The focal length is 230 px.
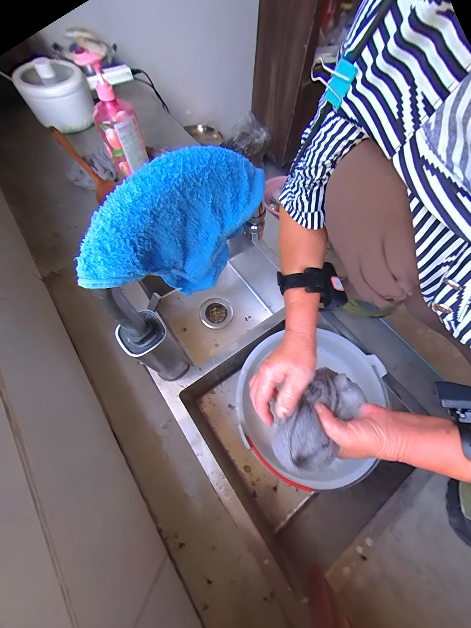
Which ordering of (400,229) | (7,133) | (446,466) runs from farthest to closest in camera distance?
(7,133) → (446,466) → (400,229)

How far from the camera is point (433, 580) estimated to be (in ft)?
1.159

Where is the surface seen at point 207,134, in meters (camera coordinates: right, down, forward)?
(-0.185, -1.178, 1.485)

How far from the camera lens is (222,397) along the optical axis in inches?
24.95

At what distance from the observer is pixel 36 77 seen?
682 mm

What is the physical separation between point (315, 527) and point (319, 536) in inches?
1.21

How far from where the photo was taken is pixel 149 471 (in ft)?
1.305

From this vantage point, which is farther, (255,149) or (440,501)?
(255,149)

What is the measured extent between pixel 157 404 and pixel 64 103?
900mm

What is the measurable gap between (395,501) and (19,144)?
1.206 metres

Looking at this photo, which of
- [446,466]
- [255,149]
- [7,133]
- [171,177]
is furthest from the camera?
[255,149]

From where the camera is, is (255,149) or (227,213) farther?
(255,149)

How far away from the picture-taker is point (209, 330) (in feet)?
2.376

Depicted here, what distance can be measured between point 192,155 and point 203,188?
21mm

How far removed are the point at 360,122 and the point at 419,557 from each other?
0.600 meters

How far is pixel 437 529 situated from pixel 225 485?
14.18 inches

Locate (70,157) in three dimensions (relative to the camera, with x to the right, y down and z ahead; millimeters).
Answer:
(-467, -442, 642)

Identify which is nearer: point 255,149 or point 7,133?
point 7,133

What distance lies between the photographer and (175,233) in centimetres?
18.3

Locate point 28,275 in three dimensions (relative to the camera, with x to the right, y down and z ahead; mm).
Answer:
(-461, -86, 504)

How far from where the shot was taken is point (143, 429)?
1.383 feet

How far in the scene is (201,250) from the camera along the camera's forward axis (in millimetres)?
224

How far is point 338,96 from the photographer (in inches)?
6.95
